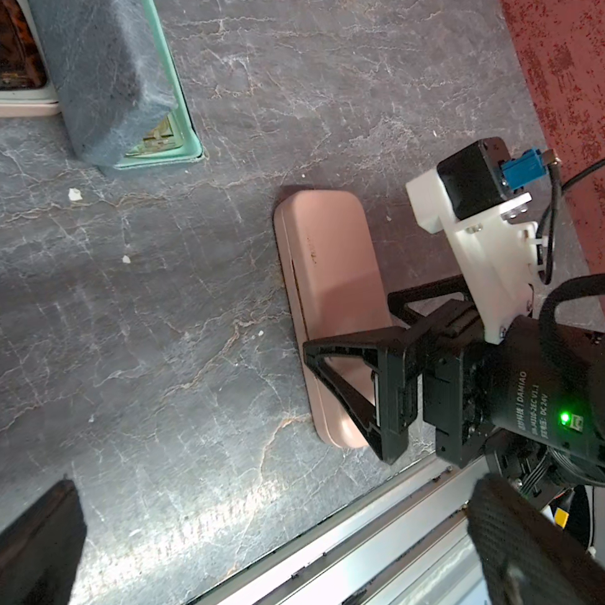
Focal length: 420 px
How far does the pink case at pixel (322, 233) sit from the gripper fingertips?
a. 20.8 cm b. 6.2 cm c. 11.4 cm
a
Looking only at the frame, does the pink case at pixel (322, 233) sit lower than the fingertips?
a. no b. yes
a
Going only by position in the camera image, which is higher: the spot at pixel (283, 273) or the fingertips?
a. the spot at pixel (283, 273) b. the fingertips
a
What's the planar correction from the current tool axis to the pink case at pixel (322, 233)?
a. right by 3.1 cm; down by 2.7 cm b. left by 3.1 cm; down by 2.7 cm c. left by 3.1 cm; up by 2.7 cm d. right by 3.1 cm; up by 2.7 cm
a
